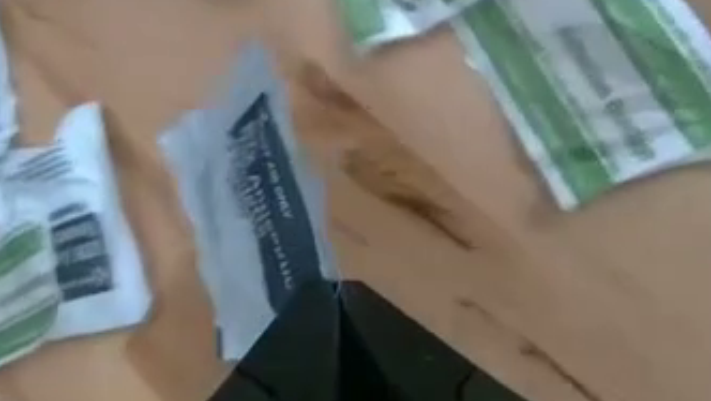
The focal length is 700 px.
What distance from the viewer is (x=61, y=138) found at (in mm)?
171

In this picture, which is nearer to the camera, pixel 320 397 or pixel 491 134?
pixel 320 397

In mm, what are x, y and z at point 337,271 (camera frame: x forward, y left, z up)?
(148, 4, -15)

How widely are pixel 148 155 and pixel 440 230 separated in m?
0.073

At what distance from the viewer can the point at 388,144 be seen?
142mm

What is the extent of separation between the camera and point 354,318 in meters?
0.090

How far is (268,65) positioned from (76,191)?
62 millimetres

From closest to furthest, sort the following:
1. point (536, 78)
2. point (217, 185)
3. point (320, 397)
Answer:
point (320, 397) < point (536, 78) < point (217, 185)

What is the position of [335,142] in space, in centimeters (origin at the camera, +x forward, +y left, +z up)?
(14.6, 0.5, 1.2)

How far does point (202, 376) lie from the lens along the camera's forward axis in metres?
0.163

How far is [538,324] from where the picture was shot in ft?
0.441

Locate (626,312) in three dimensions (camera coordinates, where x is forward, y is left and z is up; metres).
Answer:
(0.129, -0.047, -0.020)

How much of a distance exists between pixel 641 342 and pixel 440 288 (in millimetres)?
36

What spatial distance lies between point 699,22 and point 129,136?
122 millimetres

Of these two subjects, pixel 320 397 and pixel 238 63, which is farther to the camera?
pixel 238 63

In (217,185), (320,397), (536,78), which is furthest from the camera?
(217,185)

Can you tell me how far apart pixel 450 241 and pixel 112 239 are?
0.083 meters

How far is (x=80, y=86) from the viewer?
0.171 m

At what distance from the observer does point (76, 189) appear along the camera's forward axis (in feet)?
0.558

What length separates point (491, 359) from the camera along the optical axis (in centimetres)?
13.8

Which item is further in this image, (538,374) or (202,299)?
(202,299)

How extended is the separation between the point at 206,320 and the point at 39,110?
73 millimetres

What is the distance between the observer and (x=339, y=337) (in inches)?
3.38
